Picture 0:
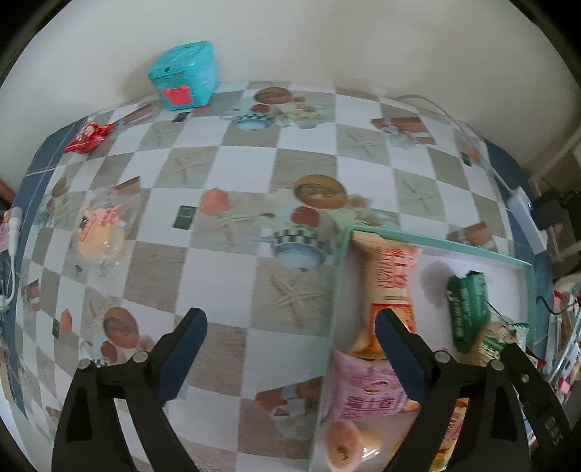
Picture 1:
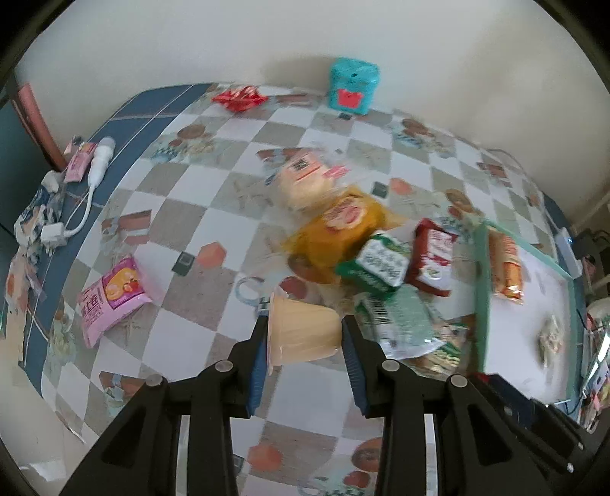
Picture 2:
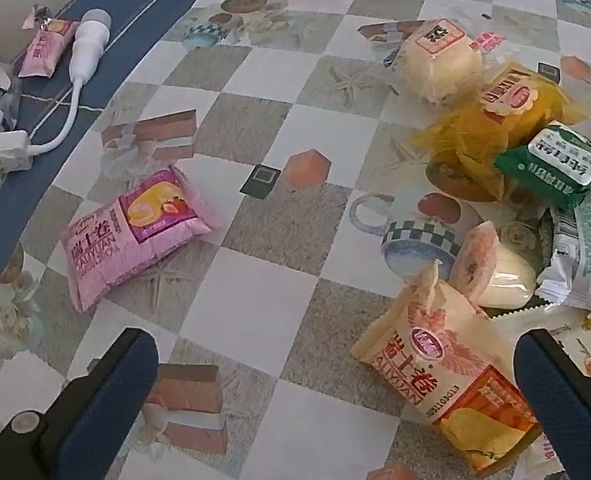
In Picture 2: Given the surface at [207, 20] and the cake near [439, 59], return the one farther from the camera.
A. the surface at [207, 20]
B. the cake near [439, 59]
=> A
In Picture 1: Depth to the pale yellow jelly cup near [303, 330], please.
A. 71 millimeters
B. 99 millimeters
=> B
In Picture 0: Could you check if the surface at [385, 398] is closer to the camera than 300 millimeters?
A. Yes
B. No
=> A
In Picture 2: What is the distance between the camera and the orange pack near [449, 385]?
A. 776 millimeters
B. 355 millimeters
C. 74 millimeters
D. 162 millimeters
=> D
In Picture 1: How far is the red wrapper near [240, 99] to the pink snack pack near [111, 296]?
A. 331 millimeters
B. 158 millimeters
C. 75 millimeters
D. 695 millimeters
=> A
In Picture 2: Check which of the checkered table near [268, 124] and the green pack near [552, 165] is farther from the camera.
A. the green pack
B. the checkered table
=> B
